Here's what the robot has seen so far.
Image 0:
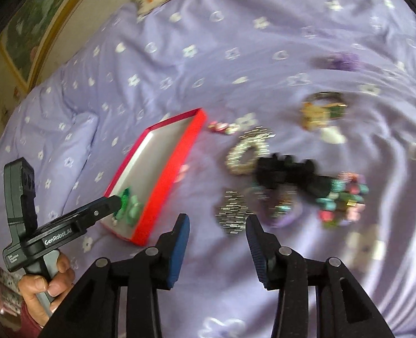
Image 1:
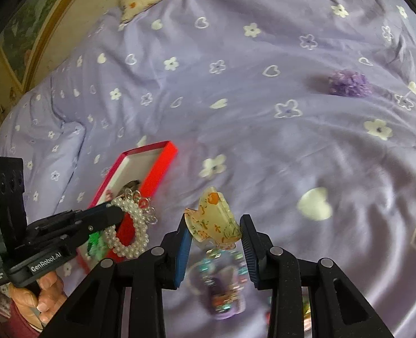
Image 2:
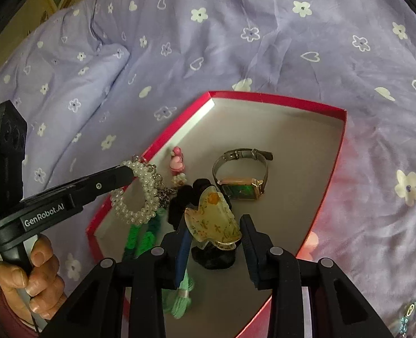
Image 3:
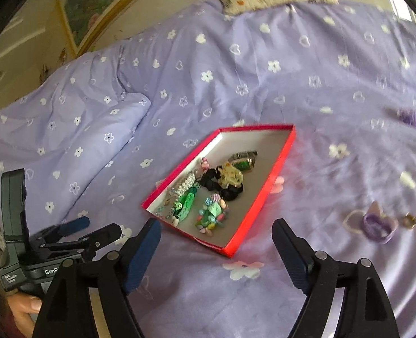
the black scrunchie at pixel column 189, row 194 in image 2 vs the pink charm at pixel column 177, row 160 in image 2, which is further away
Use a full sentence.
Of the black scrunchie at pixel column 189, row 194 in image 2 and the pink charm at pixel column 177, row 160 in image 2, the one with the larger depth is the pink charm.
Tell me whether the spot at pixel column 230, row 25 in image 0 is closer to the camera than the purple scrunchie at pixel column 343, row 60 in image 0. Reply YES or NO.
NO.
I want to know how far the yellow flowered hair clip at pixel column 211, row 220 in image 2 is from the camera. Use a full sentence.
The yellow flowered hair clip at pixel column 211, row 220 in image 2 is at a depth of 0.109 m.
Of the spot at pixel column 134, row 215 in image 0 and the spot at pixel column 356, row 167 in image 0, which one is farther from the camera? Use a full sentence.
Checking the spot at pixel column 356, row 167 in image 0 against the spot at pixel column 134, row 215 in image 0, the farther from the camera turns out to be the spot at pixel column 134, row 215 in image 0.
